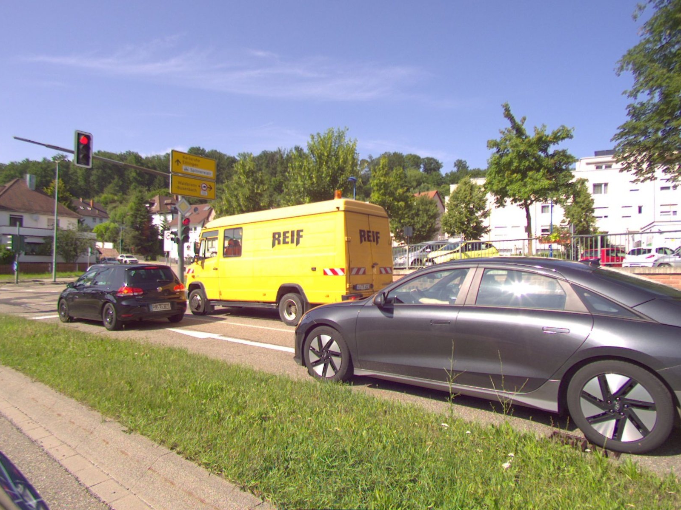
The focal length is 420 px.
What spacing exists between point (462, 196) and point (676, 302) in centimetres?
3738

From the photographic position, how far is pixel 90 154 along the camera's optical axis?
16344mm

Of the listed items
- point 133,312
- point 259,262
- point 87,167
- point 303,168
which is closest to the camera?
point 133,312

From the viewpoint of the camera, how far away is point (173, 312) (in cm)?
966

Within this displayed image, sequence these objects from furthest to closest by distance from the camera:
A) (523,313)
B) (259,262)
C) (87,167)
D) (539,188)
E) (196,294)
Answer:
(87,167) → (539,188) → (196,294) → (259,262) → (523,313)

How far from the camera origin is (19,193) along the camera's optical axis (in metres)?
54.3

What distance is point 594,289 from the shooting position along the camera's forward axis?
338 cm

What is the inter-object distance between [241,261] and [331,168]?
39.7 ft

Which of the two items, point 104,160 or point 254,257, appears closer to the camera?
point 254,257

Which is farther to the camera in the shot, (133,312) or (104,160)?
(104,160)

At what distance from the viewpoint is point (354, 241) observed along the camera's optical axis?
9082 mm

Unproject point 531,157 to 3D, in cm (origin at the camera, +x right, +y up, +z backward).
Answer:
(701, 351, -1568)

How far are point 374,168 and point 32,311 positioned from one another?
18903 millimetres

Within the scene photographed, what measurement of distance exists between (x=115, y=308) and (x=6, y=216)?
55.1m

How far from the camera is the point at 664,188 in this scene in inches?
1844

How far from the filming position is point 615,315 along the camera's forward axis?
11.4ft

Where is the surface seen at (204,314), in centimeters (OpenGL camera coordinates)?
(-378, -160, -1179)

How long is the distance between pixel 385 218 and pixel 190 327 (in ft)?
17.1

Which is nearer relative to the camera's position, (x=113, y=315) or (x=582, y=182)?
(x=113, y=315)

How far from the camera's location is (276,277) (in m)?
9.98

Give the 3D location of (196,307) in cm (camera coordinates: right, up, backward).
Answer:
(-403, -144, -1185)

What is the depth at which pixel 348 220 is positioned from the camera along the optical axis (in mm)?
9003

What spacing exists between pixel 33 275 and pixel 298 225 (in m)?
47.5
